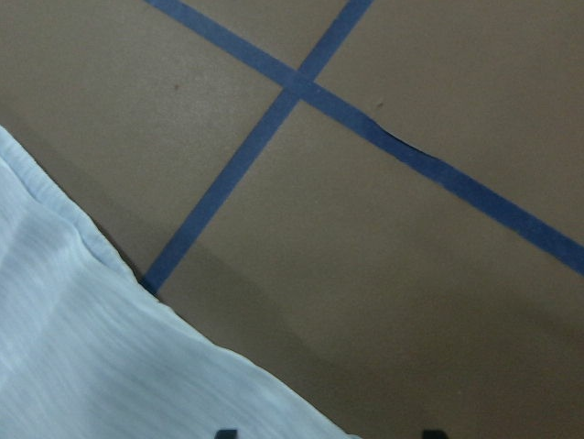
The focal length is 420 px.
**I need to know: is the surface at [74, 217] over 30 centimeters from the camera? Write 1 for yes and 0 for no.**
0

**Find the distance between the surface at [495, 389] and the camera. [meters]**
around 0.160 meters

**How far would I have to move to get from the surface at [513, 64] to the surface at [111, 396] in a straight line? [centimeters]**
around 22.4 centimeters

